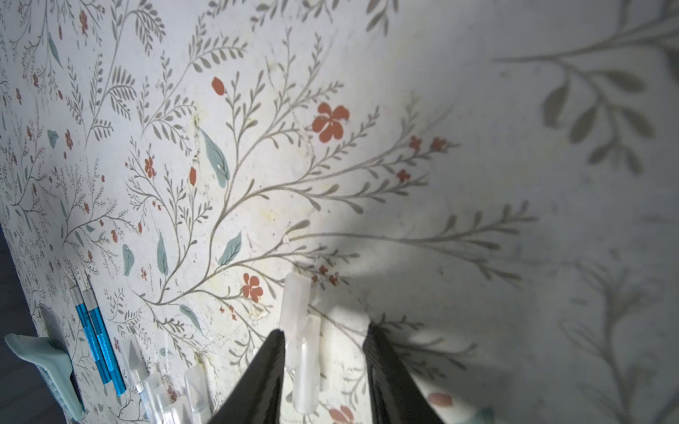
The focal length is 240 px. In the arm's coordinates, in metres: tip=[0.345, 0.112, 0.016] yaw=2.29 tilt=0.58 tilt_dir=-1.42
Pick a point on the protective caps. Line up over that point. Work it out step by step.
Protective caps: at (294, 305)
Spot straight below the gripper: (340, 330)
Gap right in the image ≈ -0.020 m
Gap up in the image ≈ 0.009 m
Image right, in the arm's axes = (cos(yaw), sin(yaw)) = (cos(2.29), sin(2.29)) = (-0.659, 0.752)
Image up, in the arm's axes = (-sin(yaw), cos(yaw)) = (-0.752, -0.659)
Move = gap right × image right + gap up × image up = -0.020 × (-0.659, 0.752) + 0.009 × (-0.752, -0.659) = (0.006, -0.021) m
Goal = tip + move = (0.345, 0.112) + (0.006, -0.021) = (0.351, 0.091) m
Length of the move = √(0.006² + (-0.021)²) = 0.022 m
Lined up before moving (within 0.02 m)? 0.022 ≥ 0.02, so no
